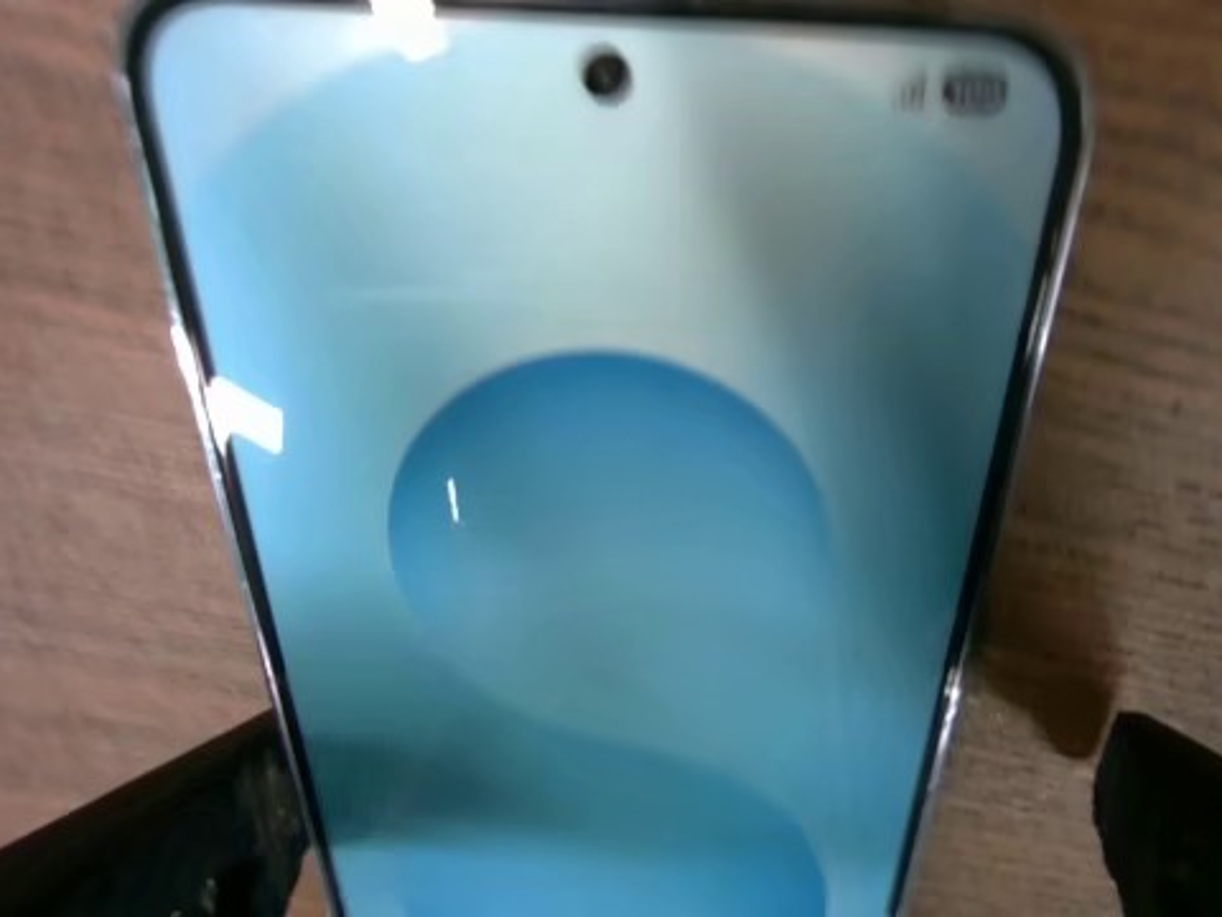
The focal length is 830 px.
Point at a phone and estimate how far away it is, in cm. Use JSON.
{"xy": [614, 263], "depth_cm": 6.9}
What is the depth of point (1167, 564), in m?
0.089
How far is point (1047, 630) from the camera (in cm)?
9.2
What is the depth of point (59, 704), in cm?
9.5
